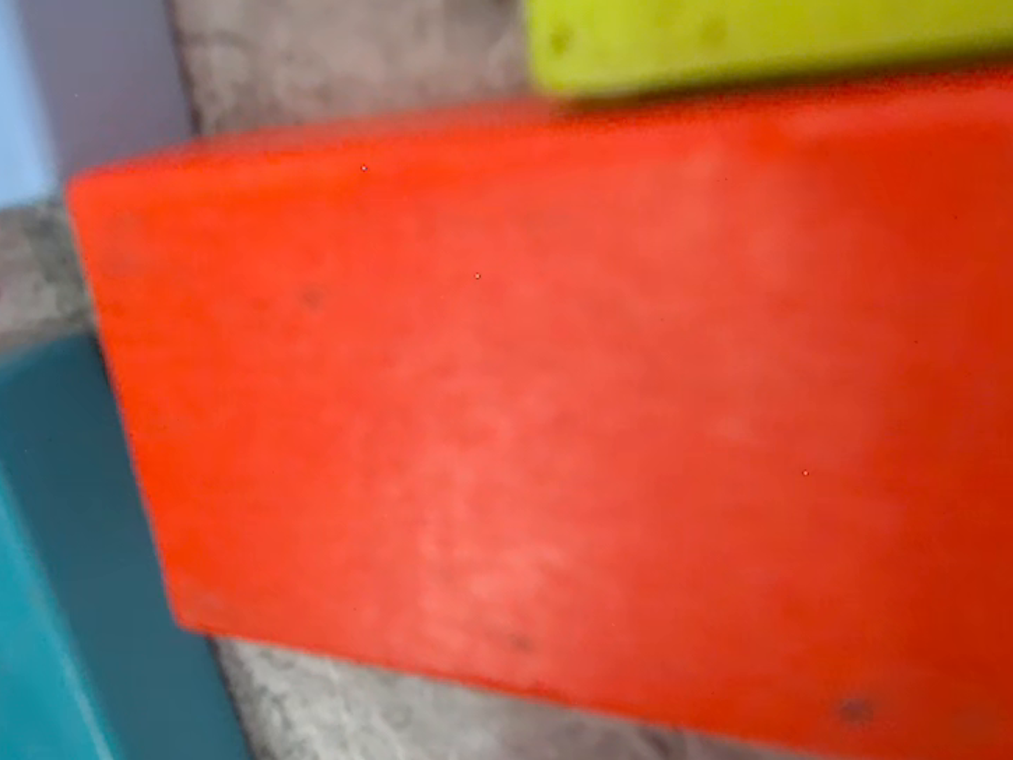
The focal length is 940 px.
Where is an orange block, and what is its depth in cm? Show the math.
Pixel: (896, 418)
Opposite edges: (798, 87), (858, 759)
Size in the image = √((858 − 798)² + (759 − 87)²) = 675 px
True size ≈ 2.9 cm
Depth = focal length × true size ÷ size in the image = 940 × 2.9 ÷ 675 = 4.0 cm
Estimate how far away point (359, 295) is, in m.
0.05
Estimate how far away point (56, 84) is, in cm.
5.6
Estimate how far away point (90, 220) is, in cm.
5.6
